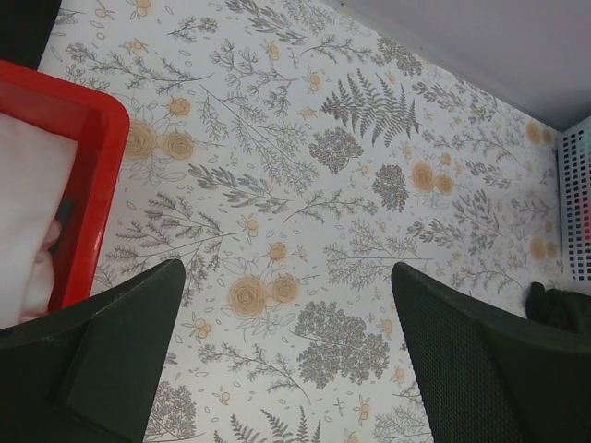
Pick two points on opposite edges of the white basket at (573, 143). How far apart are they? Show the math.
True span ≈ 27.6 cm
Edges: (573, 126), (573, 290)
Apparent span = 290 − 126 = 164 px
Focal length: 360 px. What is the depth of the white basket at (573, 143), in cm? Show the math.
Distance = focal length × true span ÷ apparent span = 360 × 27.6 ÷ 164 = 60.6 cm
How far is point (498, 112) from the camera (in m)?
0.581
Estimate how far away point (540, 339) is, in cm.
7.1
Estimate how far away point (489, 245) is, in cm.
52.9
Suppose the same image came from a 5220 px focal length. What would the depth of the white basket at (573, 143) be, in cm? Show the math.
Distance = focal length × true span ÷ apparent span = 5220 × 27.6 ÷ 164 = 878.5 cm
